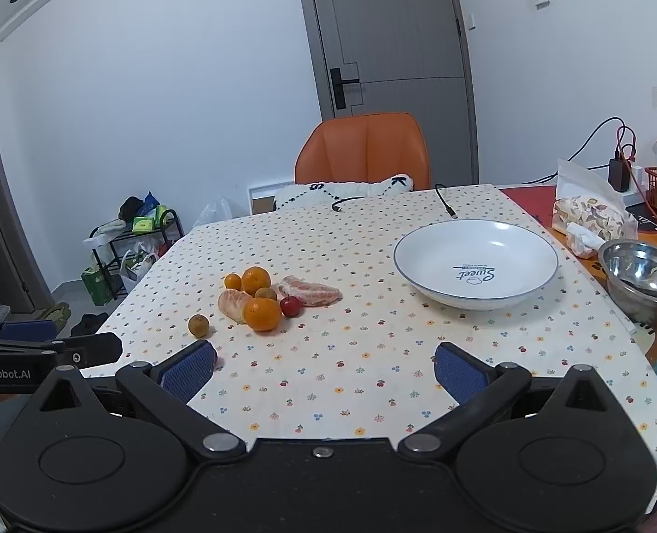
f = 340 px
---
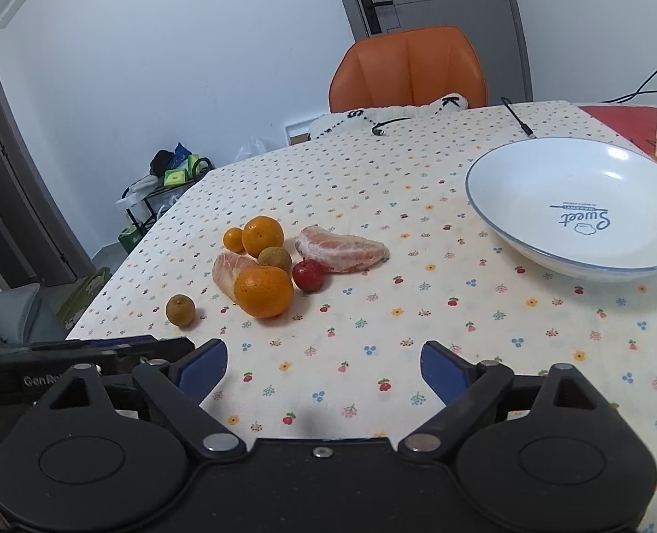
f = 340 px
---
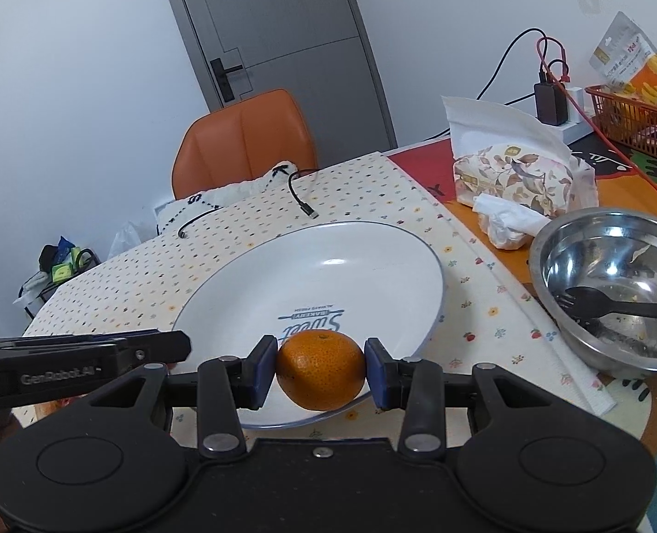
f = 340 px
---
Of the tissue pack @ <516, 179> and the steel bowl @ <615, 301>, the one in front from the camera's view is the steel bowl.
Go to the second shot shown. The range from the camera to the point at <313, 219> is 359 mm.
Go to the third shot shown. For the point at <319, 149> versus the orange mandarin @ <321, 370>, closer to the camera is the orange mandarin @ <321, 370>.
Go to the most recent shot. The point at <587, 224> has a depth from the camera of 197 mm.
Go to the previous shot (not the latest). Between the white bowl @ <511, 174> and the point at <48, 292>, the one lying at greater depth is the point at <48, 292>.
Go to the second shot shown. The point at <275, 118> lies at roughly 1763 mm from the camera.
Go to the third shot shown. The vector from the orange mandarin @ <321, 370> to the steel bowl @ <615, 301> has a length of 205 mm.
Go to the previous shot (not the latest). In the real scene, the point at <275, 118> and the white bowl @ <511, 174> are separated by 1716 mm, point to point.
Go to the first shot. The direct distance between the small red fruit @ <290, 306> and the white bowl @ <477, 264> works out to 250 mm.
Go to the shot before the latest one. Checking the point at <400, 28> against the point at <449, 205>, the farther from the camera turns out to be the point at <400, 28>.
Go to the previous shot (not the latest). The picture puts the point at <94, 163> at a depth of 1991 mm.
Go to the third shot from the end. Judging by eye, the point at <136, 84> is 1659 mm from the camera.
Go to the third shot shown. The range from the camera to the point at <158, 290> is 409 mm.
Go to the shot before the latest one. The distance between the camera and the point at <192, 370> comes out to 103 mm.
